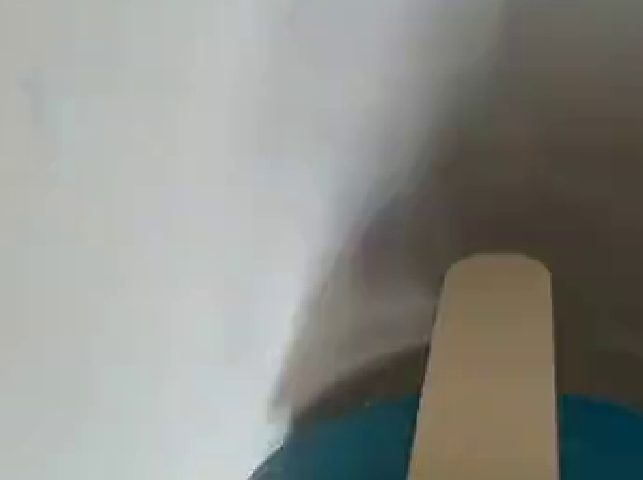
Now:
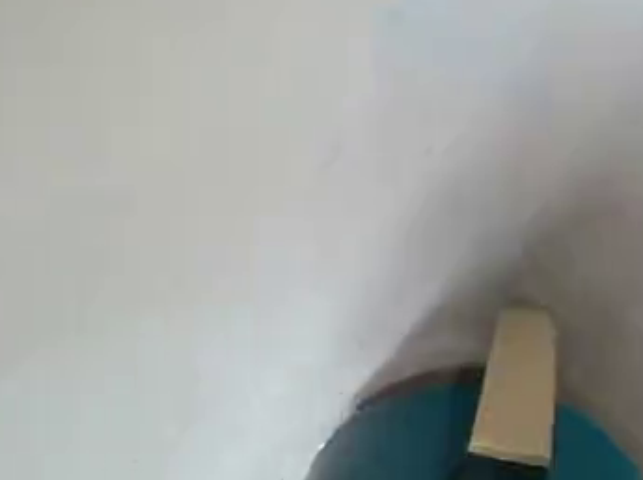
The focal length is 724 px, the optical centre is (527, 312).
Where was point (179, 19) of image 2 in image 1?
out of view
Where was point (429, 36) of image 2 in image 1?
out of view
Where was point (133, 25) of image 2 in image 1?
out of view
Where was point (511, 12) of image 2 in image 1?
out of view
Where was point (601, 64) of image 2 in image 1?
out of view
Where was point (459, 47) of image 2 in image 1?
out of view
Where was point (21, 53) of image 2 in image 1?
out of view
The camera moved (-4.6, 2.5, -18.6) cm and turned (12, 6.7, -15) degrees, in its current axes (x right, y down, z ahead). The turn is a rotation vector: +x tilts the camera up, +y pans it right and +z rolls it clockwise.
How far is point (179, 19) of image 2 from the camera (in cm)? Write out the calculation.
In image 1: out of view, so can't triangulate
Depth ~ 36.5 cm
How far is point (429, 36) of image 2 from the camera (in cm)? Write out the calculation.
In image 1: out of view, so can't triangulate
Depth ~ 36.3 cm
